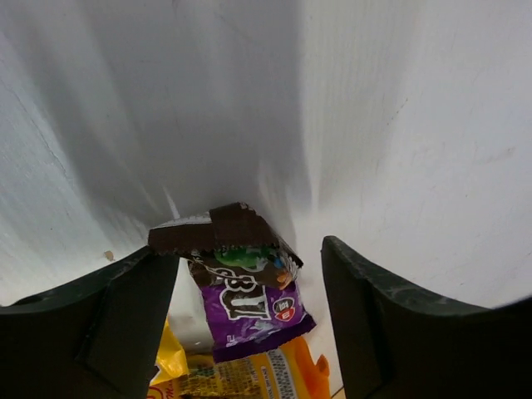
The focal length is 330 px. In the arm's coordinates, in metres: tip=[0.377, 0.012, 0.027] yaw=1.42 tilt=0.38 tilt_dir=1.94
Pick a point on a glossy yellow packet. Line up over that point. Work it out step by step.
Glossy yellow packet: at (283, 373)
Where the gripper would land: (248, 239)
Offset right in the image ≈ 0.016 m
Offset up in the image ≈ -0.117 m
Image right, in the arm's axes = (cos(yaw), sin(yaw)) = (cos(1.42), sin(1.42)) = (0.150, 0.989)
Image up, in the arm's axes = (-sin(yaw), cos(yaw)) = (-0.989, 0.150)
Move = offset right · image right + offset up · image up = 0.016 · (0.150, 0.989) + (-0.117) · (-0.989, 0.150) = (0.118, -0.002) m
Target = tip + move = (0.377, 0.012) + (0.118, -0.002) = (0.495, 0.010) m
Distance to move = √(0.118² + (-0.002)²) = 0.118 m
Already lined up (within 0.02 m)? 0.118 ≥ 0.02, so no
